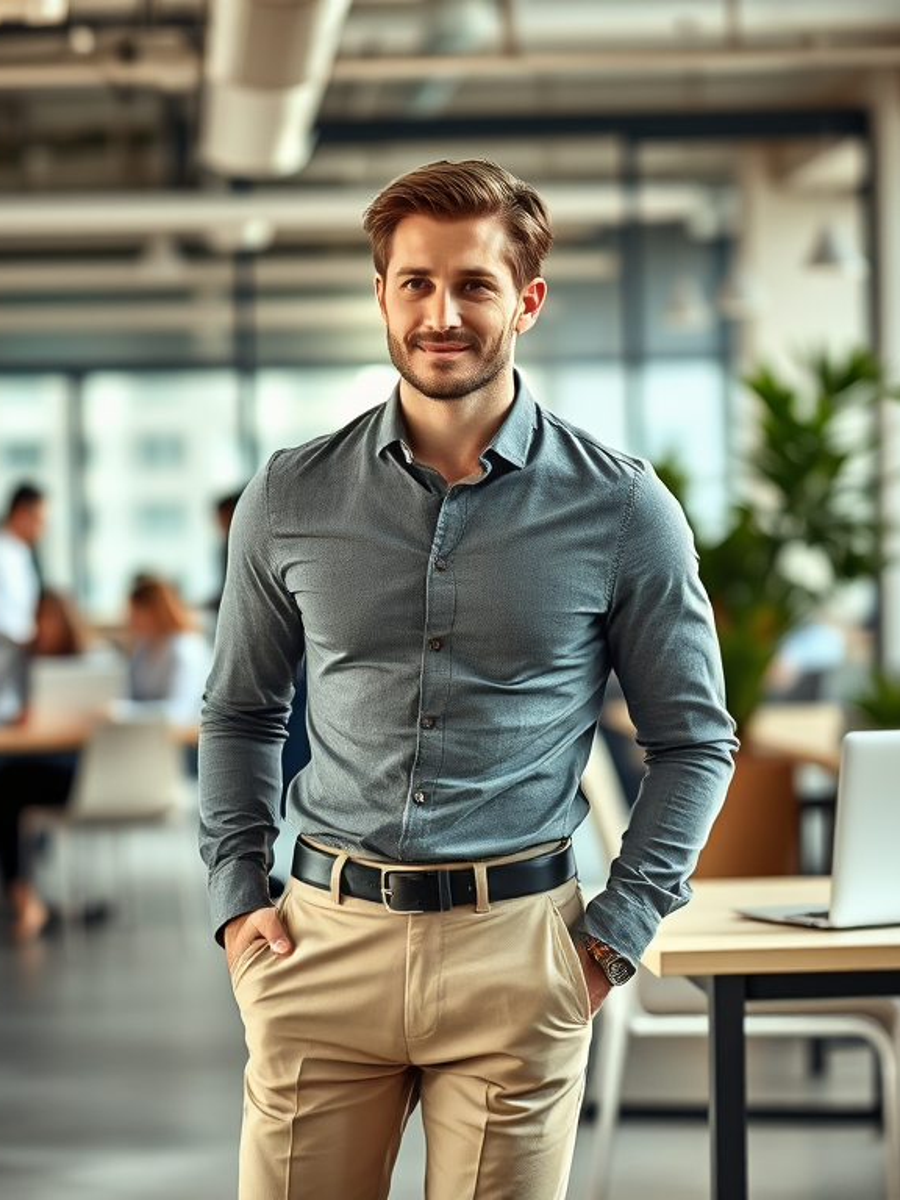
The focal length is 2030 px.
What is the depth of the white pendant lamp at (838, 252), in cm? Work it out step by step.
Opposite edges: (804, 260), (865, 260)
Actual span ≈ 30.8 cm
Apparent span = 865 - 804 = 61 px
Distance = focal length · actual span / apparent span = 2030 · 30.8 / 61 = 1025.0 cm
